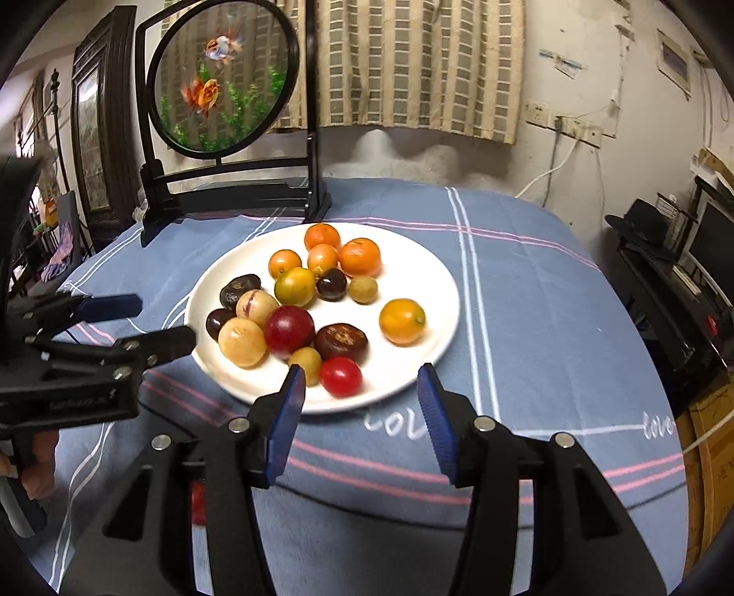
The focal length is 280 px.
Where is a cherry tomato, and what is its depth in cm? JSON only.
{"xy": [341, 376], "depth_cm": 18.0}
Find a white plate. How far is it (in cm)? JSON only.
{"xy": [440, 275], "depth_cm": 27.2}
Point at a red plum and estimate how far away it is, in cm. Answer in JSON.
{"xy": [289, 331], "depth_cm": 20.3}
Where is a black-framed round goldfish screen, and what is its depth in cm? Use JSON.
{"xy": [225, 77], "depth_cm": 29.3}
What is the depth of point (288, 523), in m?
0.127
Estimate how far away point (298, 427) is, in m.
0.181
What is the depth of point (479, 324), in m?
0.248
